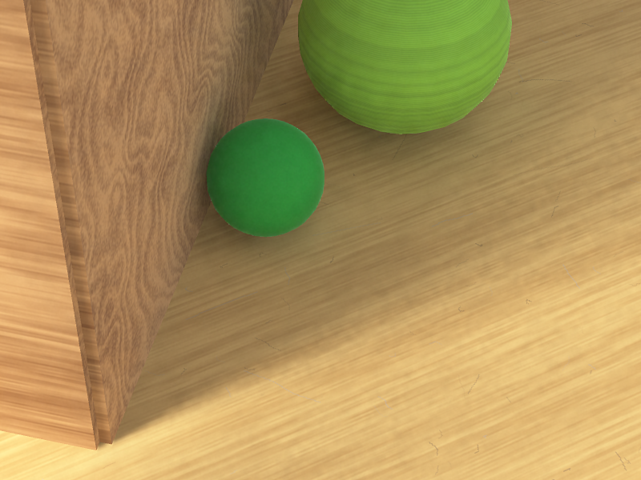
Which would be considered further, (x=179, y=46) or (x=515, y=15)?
(x=515, y=15)

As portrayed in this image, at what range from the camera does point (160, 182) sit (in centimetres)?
52.2

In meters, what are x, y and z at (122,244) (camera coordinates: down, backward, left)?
(0.001, -0.490, 0.061)

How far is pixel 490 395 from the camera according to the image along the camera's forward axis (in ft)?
1.75

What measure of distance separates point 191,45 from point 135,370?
111 millimetres

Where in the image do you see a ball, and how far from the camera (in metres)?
(265, 178), 0.554 metres

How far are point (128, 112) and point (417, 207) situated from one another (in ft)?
0.51

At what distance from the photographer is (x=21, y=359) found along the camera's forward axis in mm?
491

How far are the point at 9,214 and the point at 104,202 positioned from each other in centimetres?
3.2

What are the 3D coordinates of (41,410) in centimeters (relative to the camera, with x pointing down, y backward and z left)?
(5.4, -50.9, 8.9)

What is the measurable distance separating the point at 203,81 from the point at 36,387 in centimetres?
12.5

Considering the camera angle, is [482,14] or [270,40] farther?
[270,40]

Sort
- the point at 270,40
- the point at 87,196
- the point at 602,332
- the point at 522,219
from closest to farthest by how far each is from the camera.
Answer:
1. the point at 87,196
2. the point at 602,332
3. the point at 522,219
4. the point at 270,40

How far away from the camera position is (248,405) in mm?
531

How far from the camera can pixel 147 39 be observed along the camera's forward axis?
478mm

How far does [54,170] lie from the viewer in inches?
16.89

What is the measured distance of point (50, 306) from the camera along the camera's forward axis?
1.538ft

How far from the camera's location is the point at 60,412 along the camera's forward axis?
507 mm
